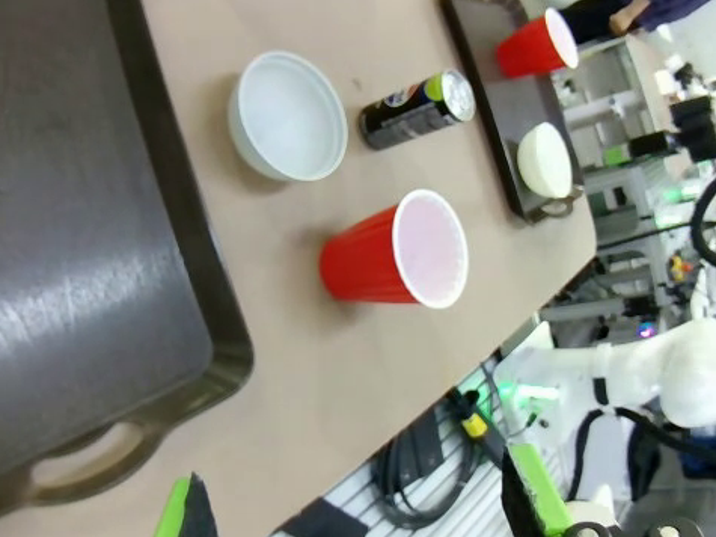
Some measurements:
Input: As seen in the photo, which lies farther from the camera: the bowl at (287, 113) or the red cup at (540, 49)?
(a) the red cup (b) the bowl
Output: a
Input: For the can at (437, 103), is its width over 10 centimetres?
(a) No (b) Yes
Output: a
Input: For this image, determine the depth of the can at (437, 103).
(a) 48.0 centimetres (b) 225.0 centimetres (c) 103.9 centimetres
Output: a
